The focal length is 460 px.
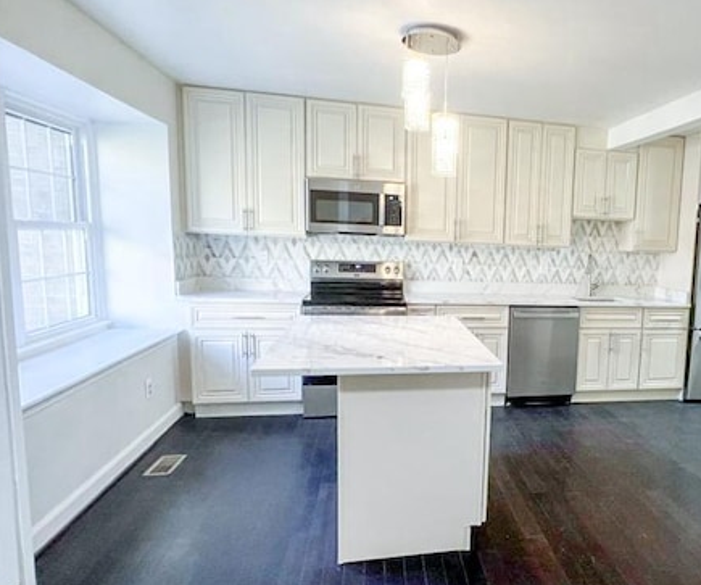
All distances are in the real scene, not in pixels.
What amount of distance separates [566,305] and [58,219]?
3756 mm

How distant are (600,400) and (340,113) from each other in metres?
3.25

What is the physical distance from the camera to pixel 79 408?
2300mm

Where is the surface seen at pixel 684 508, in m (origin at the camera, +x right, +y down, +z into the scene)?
(1.75, 1.13, 2.39)

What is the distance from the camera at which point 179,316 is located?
343 centimetres

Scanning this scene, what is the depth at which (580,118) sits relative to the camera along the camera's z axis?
149 inches

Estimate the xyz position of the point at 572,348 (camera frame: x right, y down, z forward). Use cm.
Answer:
(185, 47, 381)

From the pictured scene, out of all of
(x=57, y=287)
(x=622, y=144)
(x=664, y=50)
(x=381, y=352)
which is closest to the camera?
(x=381, y=352)

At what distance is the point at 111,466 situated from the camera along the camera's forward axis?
2.56 metres

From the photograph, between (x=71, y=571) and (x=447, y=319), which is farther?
(x=447, y=319)

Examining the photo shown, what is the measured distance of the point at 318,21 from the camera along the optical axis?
7.53 ft

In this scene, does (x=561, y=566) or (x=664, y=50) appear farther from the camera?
(x=664, y=50)

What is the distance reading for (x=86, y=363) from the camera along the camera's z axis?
2.52 metres

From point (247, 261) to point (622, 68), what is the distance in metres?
2.94

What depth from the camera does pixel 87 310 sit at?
325 cm

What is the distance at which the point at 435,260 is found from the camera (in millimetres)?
4183

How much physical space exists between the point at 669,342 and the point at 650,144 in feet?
5.67

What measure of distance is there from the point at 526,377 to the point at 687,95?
2281 mm

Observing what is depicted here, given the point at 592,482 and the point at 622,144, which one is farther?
the point at 622,144

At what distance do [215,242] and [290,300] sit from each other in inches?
35.7

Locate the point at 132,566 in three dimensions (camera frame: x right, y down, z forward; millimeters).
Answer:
(-903, 1142, 1924)

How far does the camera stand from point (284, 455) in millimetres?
2922

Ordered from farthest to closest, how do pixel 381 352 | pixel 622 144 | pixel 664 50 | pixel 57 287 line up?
pixel 622 144 > pixel 57 287 > pixel 664 50 > pixel 381 352
